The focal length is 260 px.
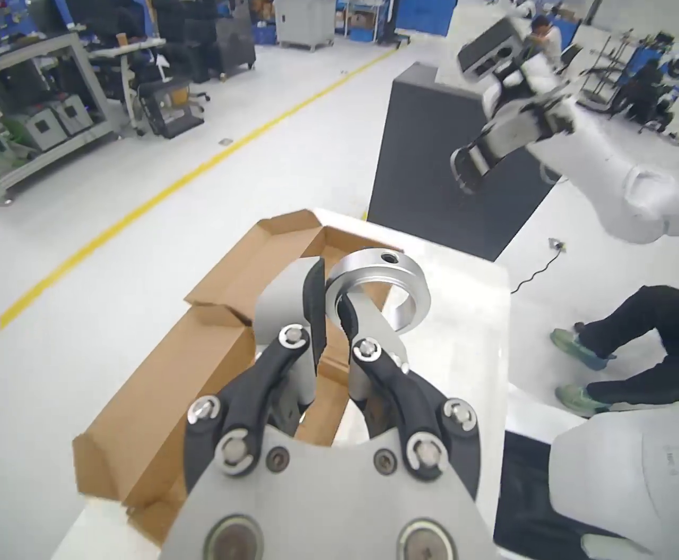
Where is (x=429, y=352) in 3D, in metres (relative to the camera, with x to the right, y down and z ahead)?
(0.206, 0.144, 0.529)

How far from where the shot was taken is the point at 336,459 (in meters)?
0.06

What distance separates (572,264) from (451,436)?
7.685ft

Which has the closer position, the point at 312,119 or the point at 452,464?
the point at 452,464

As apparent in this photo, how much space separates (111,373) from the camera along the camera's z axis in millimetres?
1149

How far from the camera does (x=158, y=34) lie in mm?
2562

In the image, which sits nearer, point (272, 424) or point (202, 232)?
point (272, 424)

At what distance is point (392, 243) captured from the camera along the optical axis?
715mm

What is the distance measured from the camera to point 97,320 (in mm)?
1294

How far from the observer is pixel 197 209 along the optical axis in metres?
1.86

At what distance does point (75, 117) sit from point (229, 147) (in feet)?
4.53

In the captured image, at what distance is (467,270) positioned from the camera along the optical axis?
0.67m

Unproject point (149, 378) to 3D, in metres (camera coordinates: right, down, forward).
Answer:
(-0.399, 0.208, 0.540)

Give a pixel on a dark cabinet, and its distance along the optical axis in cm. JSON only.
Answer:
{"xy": [440, 159], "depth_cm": 107.3}

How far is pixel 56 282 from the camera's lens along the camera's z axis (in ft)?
4.62

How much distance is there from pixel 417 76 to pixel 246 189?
4.804 feet

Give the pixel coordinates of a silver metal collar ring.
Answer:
(379, 284)

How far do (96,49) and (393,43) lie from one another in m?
5.92

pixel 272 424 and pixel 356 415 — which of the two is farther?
pixel 356 415
